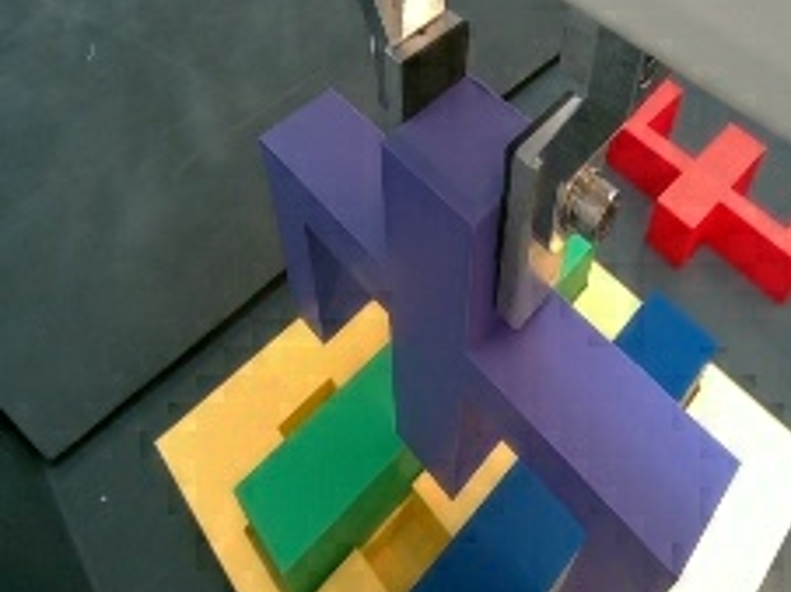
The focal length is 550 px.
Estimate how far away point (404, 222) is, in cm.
13.5
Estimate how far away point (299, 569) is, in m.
0.218
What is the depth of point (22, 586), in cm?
23.2
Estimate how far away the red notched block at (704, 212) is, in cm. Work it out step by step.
True size ~ 10.1 cm
Edge pixels: (670, 262), (754, 141)
Size in the image = sqrt((754 - 670)**2 + (262 - 141)**2) = 147 px
Depth = focal length * true size / size in the image = 550 * 10.1 / 147 = 37.8 cm
